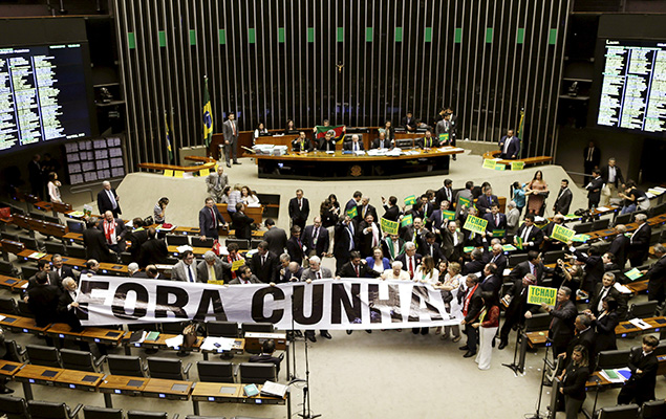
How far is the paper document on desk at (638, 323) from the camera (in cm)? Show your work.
Edges: (631, 319), (649, 328)
Real span ≈ 30.3 cm
Span in pixels = √((649 - 631)² + (328 - 319)²) = 20 px
Focal length ≈ 600 px
Distance = focal length × real span / span in pixels = 600 × 30.3 / 20 = 909.0 cm
